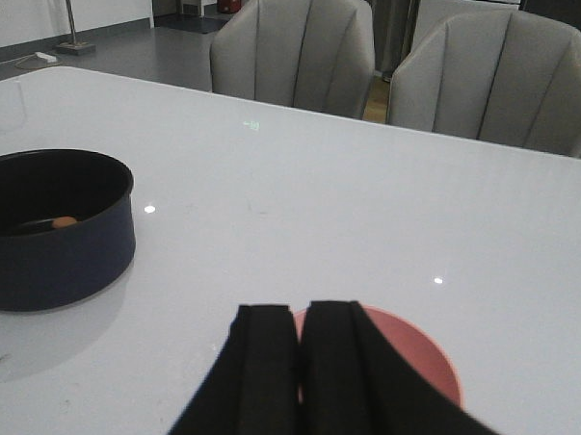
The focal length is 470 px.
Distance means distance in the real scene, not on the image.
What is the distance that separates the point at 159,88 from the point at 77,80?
0.576 feet

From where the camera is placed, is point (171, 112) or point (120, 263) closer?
point (120, 263)

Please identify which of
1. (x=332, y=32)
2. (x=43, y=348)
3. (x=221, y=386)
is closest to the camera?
(x=221, y=386)

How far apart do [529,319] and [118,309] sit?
1.259 ft

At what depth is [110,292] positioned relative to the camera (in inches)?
17.74

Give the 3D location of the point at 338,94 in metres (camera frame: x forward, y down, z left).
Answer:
(1.323, -0.344, -0.135)

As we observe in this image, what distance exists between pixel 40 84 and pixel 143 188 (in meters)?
0.512

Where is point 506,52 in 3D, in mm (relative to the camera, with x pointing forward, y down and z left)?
(1195, -414, -541)

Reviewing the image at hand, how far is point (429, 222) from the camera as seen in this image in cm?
59.7

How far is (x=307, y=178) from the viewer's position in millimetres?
680

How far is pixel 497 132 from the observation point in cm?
123.3

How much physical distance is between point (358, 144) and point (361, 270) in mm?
345

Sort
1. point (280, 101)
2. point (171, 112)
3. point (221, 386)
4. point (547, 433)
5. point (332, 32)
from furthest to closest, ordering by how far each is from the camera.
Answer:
point (280, 101) → point (332, 32) → point (171, 112) → point (547, 433) → point (221, 386)

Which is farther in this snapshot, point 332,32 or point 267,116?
point 332,32

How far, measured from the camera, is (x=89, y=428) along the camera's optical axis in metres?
0.333

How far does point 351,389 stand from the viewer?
0.268 ft

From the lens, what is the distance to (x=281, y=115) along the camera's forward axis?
89.3cm

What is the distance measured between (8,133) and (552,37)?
1.177m

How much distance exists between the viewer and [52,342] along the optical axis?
396 mm

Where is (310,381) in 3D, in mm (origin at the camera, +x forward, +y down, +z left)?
(83, 29, -4)

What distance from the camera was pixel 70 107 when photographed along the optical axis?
86.4 cm

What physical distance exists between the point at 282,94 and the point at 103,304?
1113mm

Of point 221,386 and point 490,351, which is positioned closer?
point 221,386
